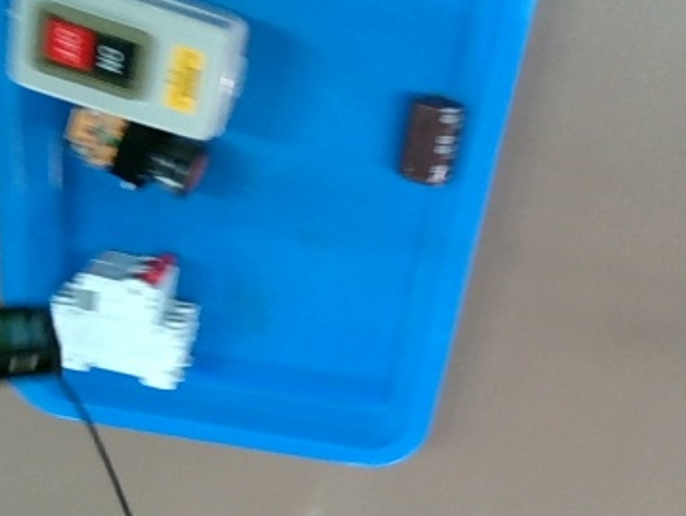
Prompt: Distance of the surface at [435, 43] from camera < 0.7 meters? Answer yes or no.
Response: Yes.

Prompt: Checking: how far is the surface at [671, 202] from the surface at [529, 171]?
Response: About 8.4 centimeters.

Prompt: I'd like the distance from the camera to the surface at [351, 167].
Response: About 42.3 centimeters.

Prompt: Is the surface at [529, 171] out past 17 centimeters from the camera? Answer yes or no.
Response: Yes.

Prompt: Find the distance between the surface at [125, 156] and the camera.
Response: About 40.1 centimeters.

